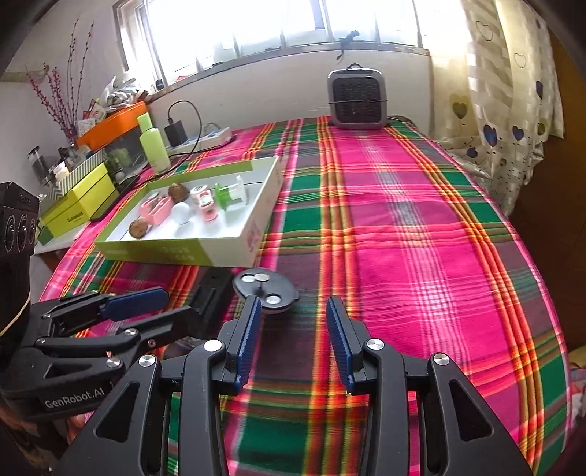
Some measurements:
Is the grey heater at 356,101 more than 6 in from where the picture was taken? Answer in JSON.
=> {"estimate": true}
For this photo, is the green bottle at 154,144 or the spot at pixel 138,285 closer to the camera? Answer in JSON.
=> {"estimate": "spot at pixel 138,285"}
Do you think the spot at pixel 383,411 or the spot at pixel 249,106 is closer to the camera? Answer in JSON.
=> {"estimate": "spot at pixel 383,411"}
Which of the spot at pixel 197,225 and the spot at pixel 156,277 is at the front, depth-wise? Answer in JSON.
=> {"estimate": "spot at pixel 156,277"}
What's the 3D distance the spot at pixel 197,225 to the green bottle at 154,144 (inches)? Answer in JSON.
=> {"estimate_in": 12.9}
